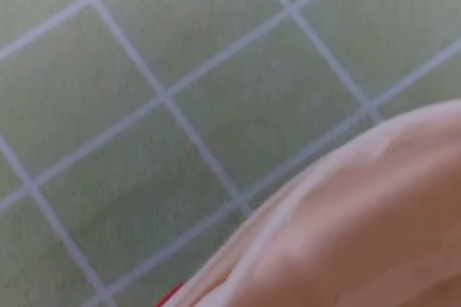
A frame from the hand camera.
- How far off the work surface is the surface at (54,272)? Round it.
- about 0 cm
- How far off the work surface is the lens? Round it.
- about 25 cm
